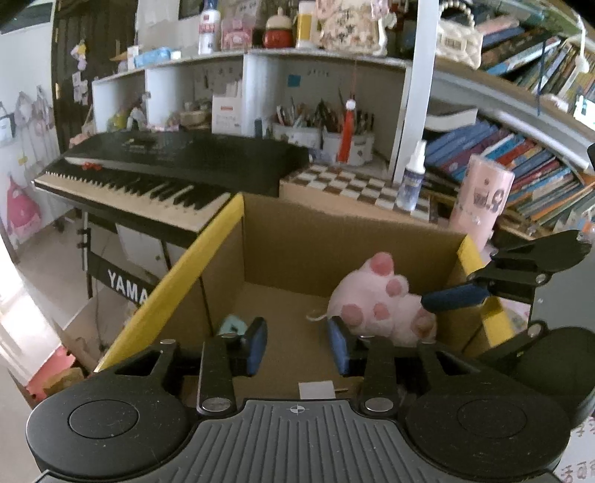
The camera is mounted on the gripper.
Along the camera's viewing axis, the open cardboard box @ (297,237) is 277mm out.
The real-world distance between the surface at (128,144) and the open cardboard box @ (297,237) is approximately 720mm.
The surface at (159,302) appears at a camera distance of 150mm.
For the surface at (187,49) versus the surface at (180,197), the deeper object is the surface at (187,49).
In the depth comparison of the surface at (128,144) and the surface at (524,182), the closer one is the surface at (524,182).
Measured in 3D, the distance from the surface at (187,49) to the surface at (180,197) is 575mm.
From the viewpoint of this photo, the surface at (166,182) is 522mm away.
